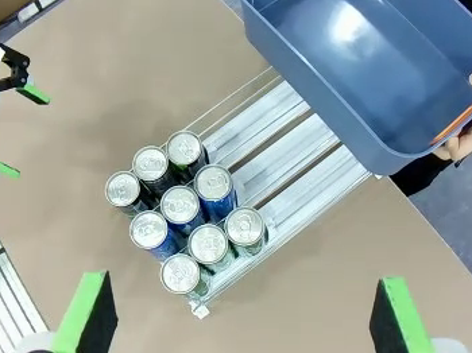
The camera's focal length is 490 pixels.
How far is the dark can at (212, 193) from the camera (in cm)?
64.4
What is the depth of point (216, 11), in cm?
91.1
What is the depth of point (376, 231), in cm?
74.3
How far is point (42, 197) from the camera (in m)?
0.810
